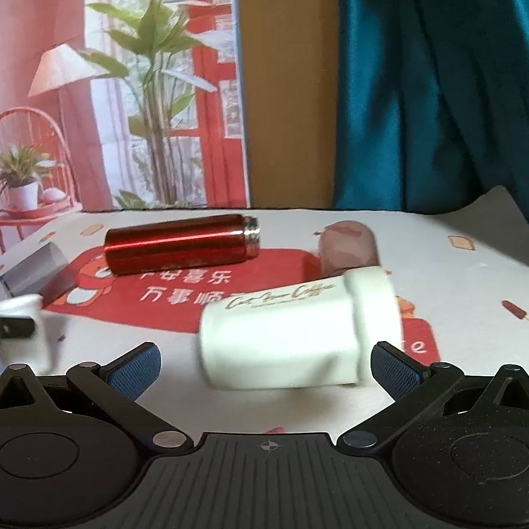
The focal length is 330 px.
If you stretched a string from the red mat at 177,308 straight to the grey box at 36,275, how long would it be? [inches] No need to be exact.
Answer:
8 in.
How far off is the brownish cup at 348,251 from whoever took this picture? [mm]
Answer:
324 mm.
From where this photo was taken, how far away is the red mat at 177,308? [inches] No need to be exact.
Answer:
14 in.
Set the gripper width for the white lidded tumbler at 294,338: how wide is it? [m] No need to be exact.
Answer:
0.07 m.
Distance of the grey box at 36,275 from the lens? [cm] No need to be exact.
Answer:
34 cm.
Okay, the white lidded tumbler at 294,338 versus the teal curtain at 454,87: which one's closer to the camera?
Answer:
The white lidded tumbler.
